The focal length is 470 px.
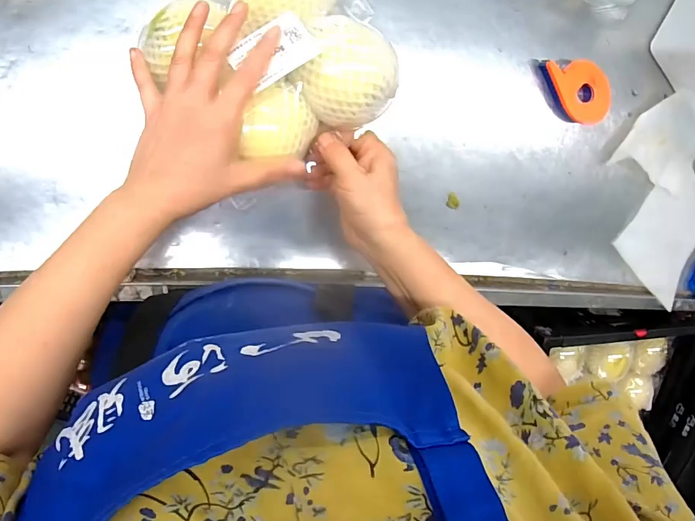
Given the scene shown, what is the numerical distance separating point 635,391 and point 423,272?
0.632 meters

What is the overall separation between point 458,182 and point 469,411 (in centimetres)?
30.8

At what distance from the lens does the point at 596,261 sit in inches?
21.60

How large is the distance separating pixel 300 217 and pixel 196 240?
559mm

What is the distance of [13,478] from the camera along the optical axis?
18.9 cm

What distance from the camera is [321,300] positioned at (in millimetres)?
353

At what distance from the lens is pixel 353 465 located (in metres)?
0.179

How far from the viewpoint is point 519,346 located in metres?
0.337

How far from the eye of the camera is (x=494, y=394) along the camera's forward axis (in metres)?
0.271

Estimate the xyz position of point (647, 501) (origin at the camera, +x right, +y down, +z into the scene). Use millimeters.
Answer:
(171, 123, 192)

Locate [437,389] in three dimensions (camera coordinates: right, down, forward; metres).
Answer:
(0.043, 0.059, 0.209)

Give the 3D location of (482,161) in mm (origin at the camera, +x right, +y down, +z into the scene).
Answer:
(145, -107, 478)

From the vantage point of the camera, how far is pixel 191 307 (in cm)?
33.4

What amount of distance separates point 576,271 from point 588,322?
157mm

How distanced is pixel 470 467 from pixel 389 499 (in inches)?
1.41

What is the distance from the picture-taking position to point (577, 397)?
295 millimetres

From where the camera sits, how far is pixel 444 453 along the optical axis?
0.580 feet
